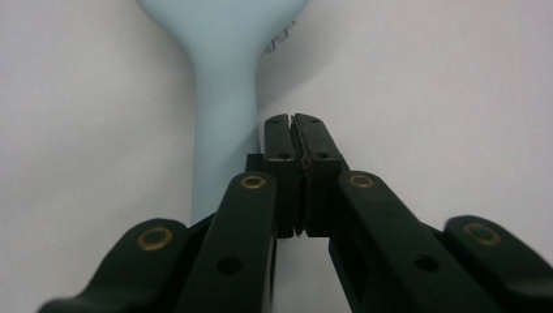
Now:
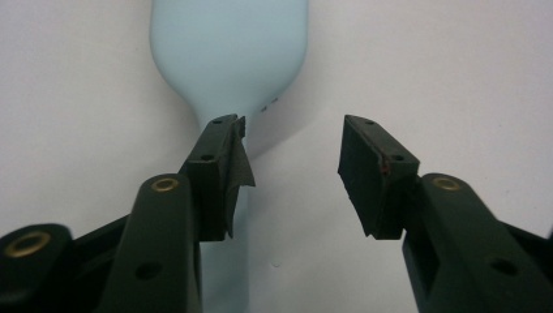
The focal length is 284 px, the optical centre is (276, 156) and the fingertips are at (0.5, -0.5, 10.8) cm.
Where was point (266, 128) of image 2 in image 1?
[272, 74]
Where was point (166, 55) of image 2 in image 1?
out of view
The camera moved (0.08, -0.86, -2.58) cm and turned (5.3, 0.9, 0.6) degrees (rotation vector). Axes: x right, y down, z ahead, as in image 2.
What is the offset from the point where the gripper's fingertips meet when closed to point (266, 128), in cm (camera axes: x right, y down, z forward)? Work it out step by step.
Match in image 1: (272, 74)
Lens distortion: small
With the camera's turn undone = (272, 74) rotated by (-5.3, -0.9, -0.6) degrees = (267, 102)
Shift in y = 102 - 128 = -26 px
Pixels from centre = 102 - 156 = -54 px
Depth = (focal length · move down - pixels from centre · move ahead) / shift = (284 · (-0.86) - (-54) · (-2.58)) / (-26) = (-244.24 - 139.32) / (-26) = -383.56 / (-26) = 14.8 cm
Right of the camera = (x - centre x) · depth / focal length = (266 - 276) · 14.8 / 284 = -0.5 cm
Down from the camera = (y - centre y) · depth / focal length = (128 - 156) · 14.8 / 284 = -1.5 cm
From the fingertips = (right, down, depth) - fingertips = (-0.5, -1.5, 14.8) - (0.5, -0.5, 10.8) = (-1.0, -1.0, 4.0) cm
Between the fingers? no
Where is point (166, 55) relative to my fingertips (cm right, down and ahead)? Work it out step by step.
Match in image 1: out of view, so can't triangulate
Depth ≈ 11.1 cm
Right of the camera = (x - centre x) · depth / focal length = (166 - 276) · 11.1 / 284 = -4.3 cm
Down from the camera = (y - centre y) · depth / focal length = (55 - 156) · 11.1 / 284 = -3.9 cm
From the fingertips = (right, down, depth) - fingertips = (-4.3, -3.9, 11.1) - (0.5, -0.5, 10.8) = (-4.8, -3.4, 0.3) cm
Between the fingers? no
